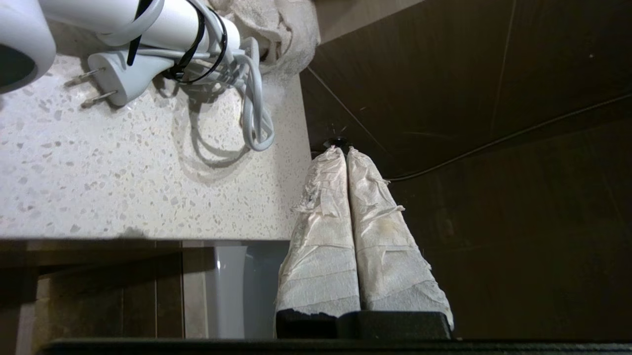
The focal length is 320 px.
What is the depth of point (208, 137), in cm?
25.6
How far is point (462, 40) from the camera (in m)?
0.496
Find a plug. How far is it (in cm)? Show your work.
Position in the image: (124, 79)
Opposite edges: (125, 50), (126, 103)
Apparent size = √((126 − 125)² + (103 − 50)²) = 53 px
Actual size ≈ 2.9 cm
Distance = focal length × actual size / apparent size = 320 × 2.9 / 53 = 17.5 cm
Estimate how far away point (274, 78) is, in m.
0.338
